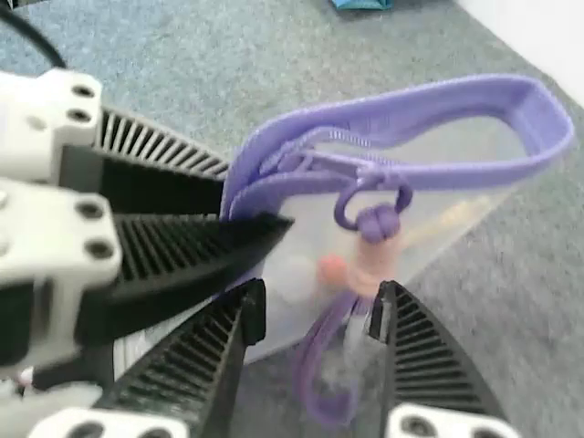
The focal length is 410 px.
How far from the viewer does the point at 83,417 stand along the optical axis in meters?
0.069

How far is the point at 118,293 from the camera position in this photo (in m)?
0.084

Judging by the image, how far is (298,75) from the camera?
0.451 m

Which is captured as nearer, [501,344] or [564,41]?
[501,344]

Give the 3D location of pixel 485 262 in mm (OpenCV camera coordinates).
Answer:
(155, 36, 346)

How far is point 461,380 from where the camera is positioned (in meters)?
0.086

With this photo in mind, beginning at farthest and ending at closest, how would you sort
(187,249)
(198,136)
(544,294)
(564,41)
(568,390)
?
(564,41) → (198,136) → (544,294) → (568,390) → (187,249)

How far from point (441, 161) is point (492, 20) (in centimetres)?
23.9

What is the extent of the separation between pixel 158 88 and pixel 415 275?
315 mm

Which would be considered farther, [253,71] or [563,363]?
[253,71]

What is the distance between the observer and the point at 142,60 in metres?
0.449

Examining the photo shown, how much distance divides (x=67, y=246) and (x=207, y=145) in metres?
0.326

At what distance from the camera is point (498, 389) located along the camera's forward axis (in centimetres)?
29.3

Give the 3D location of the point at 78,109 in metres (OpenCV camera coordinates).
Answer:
(-0.057, -0.028, 0.106)

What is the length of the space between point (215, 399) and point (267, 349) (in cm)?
21.9

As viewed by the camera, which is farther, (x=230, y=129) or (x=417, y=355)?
(x=230, y=129)

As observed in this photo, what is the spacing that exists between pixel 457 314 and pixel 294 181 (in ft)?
0.798

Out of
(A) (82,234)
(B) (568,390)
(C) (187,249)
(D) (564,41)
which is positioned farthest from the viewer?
(D) (564,41)

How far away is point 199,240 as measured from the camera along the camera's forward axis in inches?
4.36

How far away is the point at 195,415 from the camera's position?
78 millimetres

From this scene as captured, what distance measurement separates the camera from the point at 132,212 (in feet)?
0.410

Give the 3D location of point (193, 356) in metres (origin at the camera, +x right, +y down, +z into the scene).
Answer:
(-0.024, 0.031, 0.093)

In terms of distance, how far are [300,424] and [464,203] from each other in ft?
0.772
